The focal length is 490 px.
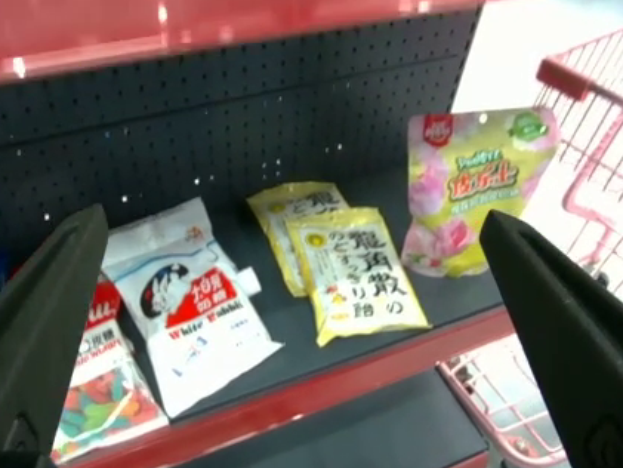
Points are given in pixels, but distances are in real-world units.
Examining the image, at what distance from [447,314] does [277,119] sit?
32.1 cm

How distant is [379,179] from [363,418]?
442 mm

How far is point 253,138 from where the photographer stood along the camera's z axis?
2.086 ft

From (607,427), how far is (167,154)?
0.572 metres

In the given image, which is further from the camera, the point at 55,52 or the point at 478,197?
the point at 478,197

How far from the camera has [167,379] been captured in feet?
1.558

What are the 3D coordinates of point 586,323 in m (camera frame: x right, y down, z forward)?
(0.050, 0.016, 0.094)

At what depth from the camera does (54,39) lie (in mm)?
180

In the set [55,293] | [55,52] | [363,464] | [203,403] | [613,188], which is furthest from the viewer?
[363,464]

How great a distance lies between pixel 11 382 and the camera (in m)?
0.072

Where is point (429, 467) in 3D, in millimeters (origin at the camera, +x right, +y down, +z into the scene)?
(201, 403, 854)

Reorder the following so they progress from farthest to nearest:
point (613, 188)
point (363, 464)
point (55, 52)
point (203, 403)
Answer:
point (363, 464) → point (613, 188) → point (203, 403) → point (55, 52)

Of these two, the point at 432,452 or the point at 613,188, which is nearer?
the point at 613,188

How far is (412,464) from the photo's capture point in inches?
33.61

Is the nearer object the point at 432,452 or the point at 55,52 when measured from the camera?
the point at 55,52

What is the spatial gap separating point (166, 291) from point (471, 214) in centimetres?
35.6

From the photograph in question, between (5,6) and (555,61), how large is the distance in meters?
0.602

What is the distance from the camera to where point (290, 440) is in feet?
2.789

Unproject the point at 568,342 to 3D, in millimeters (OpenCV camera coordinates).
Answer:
(48, 21, 97)

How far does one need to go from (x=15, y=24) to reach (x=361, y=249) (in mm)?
483

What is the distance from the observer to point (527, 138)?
555 mm

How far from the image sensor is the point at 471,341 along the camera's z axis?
1.976 ft

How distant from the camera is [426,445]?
87.8 cm
